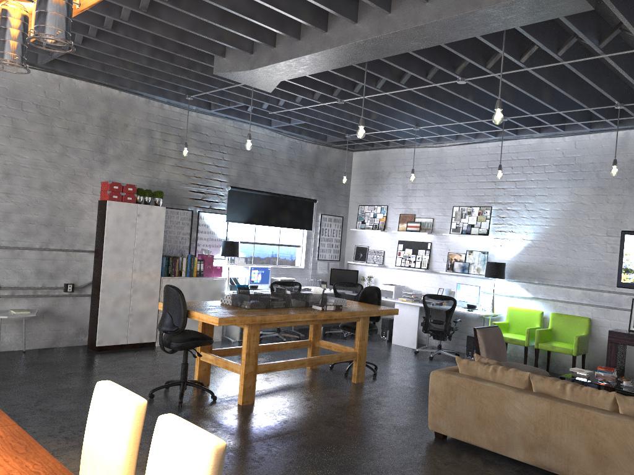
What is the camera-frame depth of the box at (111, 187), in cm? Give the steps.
Opposite edges: (100, 186), (122, 187)
True span across the view ≈ 29.9 cm
Span in pixels = sqrt((122 - 100)^2 + (187 - 186)^2) = 22 px
Focal length ≈ 550 px
Depth = focal length * true span / span in pixels = 550 * 29.9 / 22 = 747.5 cm
